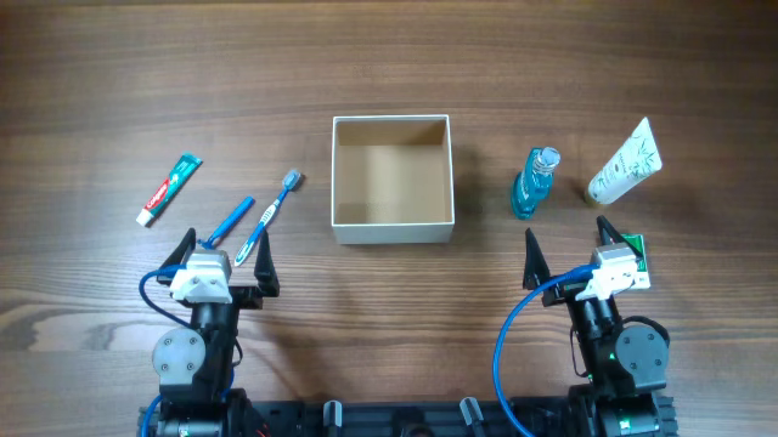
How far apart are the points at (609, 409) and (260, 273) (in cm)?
44.4
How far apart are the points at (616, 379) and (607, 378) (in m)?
0.03
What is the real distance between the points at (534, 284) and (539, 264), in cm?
2.7
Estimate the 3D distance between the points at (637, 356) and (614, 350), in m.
0.02
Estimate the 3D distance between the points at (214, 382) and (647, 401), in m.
0.51
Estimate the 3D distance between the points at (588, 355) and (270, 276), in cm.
40.2
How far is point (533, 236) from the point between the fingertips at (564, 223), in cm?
5.3
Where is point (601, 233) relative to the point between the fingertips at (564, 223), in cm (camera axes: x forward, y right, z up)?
0.6, 5.1, -1.3
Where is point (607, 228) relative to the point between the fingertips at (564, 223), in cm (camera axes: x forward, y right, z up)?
-1.5, 5.1, -0.6
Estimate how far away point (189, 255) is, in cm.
74.7
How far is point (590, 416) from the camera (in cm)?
64.4
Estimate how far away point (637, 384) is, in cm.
57.7
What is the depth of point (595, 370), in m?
0.66
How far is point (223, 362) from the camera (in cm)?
66.4
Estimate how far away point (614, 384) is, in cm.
62.7
